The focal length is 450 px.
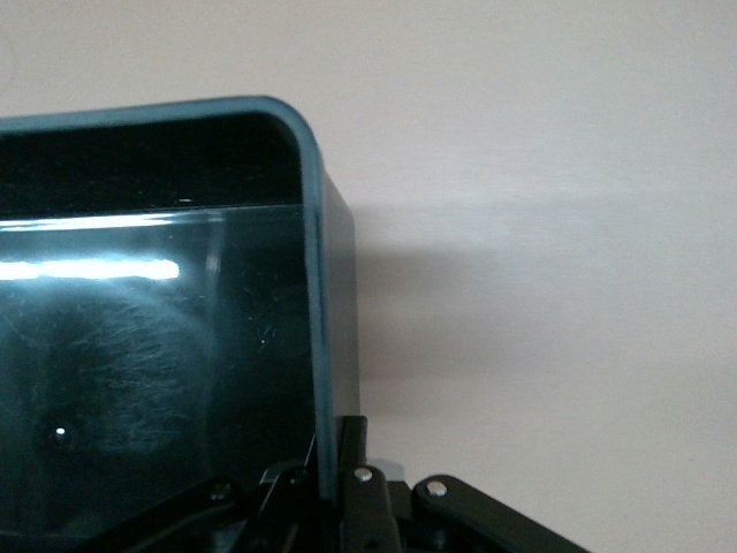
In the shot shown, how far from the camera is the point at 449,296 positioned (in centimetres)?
27.0

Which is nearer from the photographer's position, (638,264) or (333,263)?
(333,263)

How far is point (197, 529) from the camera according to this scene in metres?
0.10

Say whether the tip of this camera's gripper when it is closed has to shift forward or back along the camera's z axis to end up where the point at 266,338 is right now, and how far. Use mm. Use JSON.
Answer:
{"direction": "forward", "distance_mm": 78}

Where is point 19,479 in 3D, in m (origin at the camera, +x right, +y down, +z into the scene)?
(-0.212, 0.121, 0.266)

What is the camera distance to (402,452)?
28.1 centimetres

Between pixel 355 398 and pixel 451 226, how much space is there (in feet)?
0.41

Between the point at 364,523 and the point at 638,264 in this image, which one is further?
the point at 638,264

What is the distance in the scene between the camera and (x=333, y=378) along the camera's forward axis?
115 millimetres

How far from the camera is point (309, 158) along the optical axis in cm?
10.0

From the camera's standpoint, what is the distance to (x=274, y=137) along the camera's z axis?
0.375ft

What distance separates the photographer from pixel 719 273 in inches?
9.90

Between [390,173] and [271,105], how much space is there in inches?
6.94

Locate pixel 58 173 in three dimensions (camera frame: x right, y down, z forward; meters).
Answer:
(-0.105, -0.035, 0.147)

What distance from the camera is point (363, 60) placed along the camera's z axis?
26.4cm

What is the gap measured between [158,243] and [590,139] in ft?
0.82

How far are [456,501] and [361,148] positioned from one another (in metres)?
0.21

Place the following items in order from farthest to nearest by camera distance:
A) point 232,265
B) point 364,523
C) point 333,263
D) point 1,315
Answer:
point 1,315, point 232,265, point 333,263, point 364,523

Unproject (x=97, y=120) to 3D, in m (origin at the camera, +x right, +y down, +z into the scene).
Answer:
(-0.063, -0.036, 0.101)

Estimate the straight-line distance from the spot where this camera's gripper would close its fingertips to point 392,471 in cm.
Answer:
13.7

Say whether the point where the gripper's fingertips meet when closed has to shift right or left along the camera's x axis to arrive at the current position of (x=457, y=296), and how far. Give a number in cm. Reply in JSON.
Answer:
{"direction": "right", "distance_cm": 6.3}

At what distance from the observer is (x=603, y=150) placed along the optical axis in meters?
0.25

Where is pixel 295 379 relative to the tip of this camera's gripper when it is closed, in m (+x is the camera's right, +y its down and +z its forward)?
(-0.030, -0.005, 0.078)

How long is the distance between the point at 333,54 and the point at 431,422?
23.2 cm

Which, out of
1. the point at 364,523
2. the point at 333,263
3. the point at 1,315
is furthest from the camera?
the point at 1,315

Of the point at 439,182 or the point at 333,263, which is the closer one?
the point at 333,263

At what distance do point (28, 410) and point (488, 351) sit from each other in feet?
0.91
